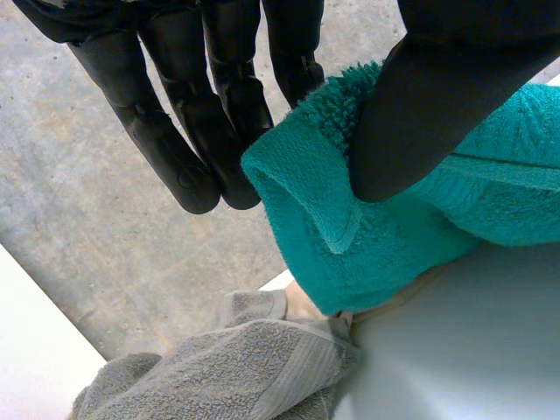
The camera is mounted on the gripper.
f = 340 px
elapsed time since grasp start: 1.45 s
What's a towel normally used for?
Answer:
It's normally used for drying or wiping things.
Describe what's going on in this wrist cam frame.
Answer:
A black robotic hand is at the top of the frame, with its thumb over a folded piece of fabric. More fabric lies bunched up at the bottom, next to a smooth pale surface. A speckled floor shows in the background.
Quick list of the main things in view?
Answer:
Robot hand, teal towel, grey towel, concrete floor, white surfaces
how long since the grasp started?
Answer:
It's been 1.45 s since the grasp started.
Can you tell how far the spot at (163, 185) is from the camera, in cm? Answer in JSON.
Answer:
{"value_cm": 56.7}
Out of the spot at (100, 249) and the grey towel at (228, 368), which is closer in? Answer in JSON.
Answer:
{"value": "grey towel at (228, 368)"}
